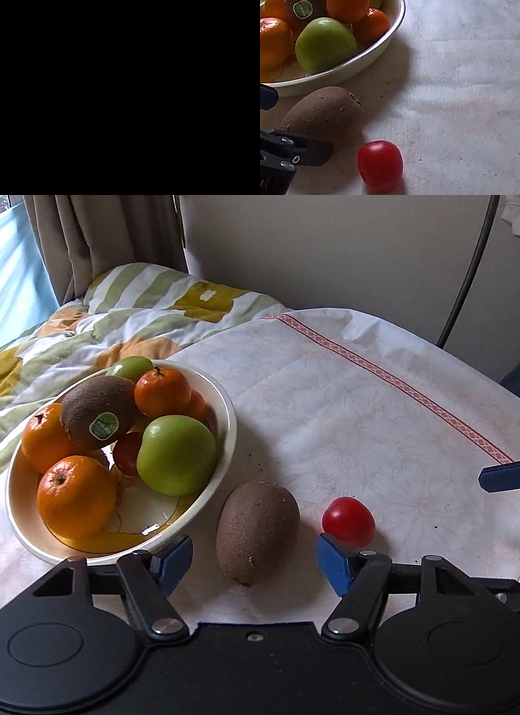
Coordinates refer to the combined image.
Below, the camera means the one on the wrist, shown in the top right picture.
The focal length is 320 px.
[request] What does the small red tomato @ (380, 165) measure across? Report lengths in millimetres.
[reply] Roughly 30 millimetres.
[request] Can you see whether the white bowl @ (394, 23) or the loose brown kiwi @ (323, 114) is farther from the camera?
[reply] My answer is the white bowl.
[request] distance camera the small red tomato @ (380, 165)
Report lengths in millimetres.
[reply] I'd estimate 204 millimetres.
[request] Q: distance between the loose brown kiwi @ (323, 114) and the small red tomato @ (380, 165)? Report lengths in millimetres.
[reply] Roughly 56 millimetres in a straight line.
